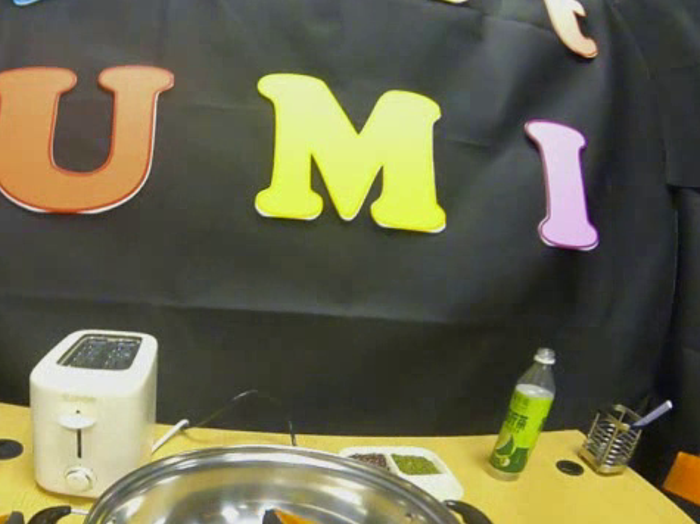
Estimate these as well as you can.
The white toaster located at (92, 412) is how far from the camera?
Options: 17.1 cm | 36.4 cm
36.4 cm
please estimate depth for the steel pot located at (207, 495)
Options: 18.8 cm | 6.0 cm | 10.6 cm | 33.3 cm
33.3 cm
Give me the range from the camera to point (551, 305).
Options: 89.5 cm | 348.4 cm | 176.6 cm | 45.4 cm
89.5 cm
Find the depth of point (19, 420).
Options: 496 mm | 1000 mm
496 mm
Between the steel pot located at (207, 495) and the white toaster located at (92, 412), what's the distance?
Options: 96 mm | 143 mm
143 mm
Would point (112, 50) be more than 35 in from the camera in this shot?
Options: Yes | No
No
